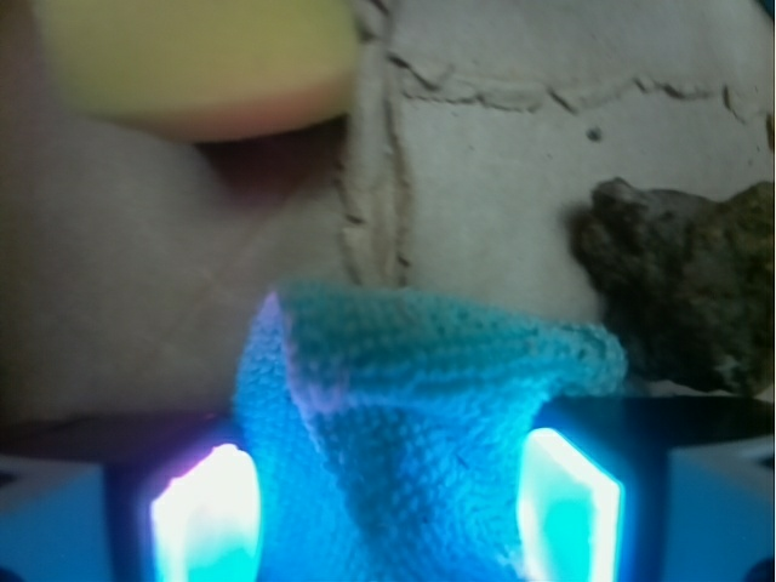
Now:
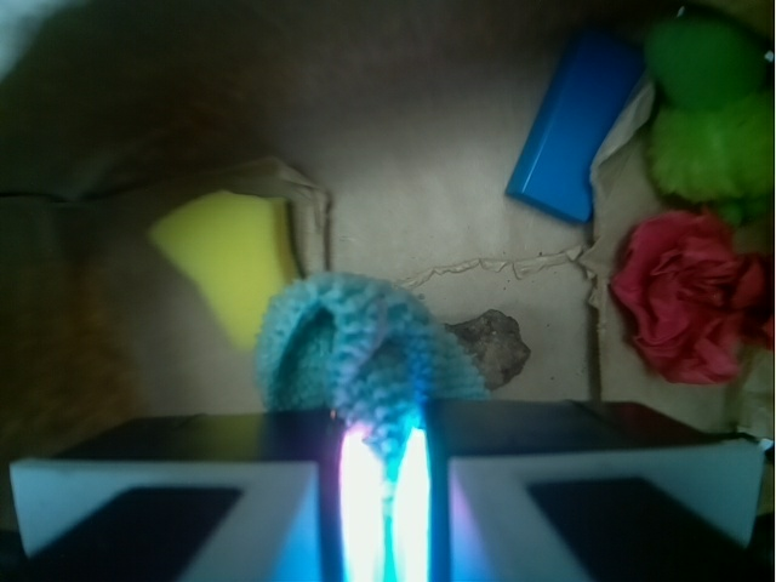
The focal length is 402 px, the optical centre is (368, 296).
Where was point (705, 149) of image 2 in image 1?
out of view
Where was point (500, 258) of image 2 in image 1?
[751, 97]
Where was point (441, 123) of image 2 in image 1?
out of view
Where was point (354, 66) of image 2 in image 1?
out of view
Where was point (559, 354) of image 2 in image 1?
out of view
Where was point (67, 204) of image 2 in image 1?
out of view
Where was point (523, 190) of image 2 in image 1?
out of view
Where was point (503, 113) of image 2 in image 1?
out of view
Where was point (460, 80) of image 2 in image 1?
out of view
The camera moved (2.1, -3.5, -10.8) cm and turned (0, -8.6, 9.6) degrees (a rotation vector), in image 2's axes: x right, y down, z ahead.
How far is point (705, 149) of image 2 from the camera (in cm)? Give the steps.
Match in image 1: out of view, so can't triangulate
Estimated depth ≈ 12.2 cm
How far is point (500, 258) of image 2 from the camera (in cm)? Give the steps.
Match in image 1: (751, 97)
Lens distortion: too large to triangulate
Estimated depth ≈ 16.4 cm
